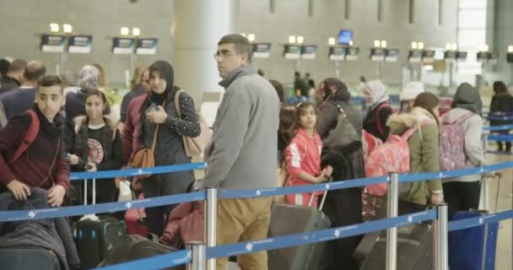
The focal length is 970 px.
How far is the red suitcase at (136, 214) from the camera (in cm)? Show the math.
Edge pixels: (140, 192), (146, 236)
Physical span ≈ 36.0 cm
Apparent span = √((146 - 140)² + (236 - 192)²) = 44 px
Depth = focal length × physical span / apparent span = 970 × 36.0 / 44 = 793.6 cm
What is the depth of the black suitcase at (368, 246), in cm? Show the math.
Edge pixels: (378, 231), (359, 264)
Physical span ≈ 29.6 cm
Apparent span = √((378 - 359)² + (264 - 231)²) = 38 px
Depth = focal length × physical span / apparent span = 970 × 29.6 / 38 = 755.6 cm
